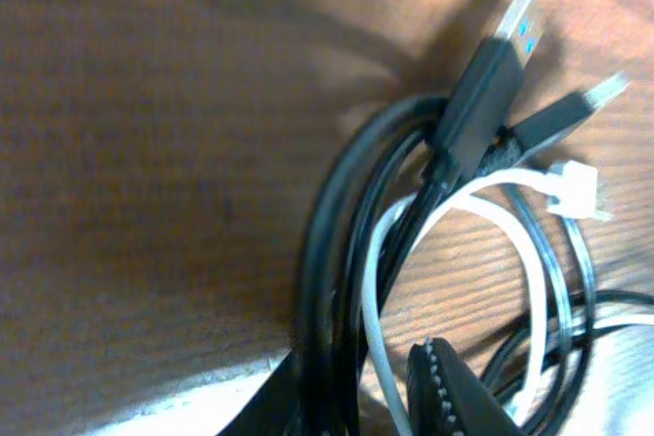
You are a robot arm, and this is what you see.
[request] The small white plug at [570, 176]: how far in front of the fingers, along the direction the hand points? In mm, please. No need to be exact.
[reply] 56 mm.
[request] How far is the small white plug at [570, 176] laterally from where the fingertips are? In mm, please. No need to be exact.
[reply] 61 mm right.
[request] In the gripper frame, what's the up/down move from the current aim to the small white plug at [570, 176]? In mm, please. No need to be exact.
[reply] 21 mm up.
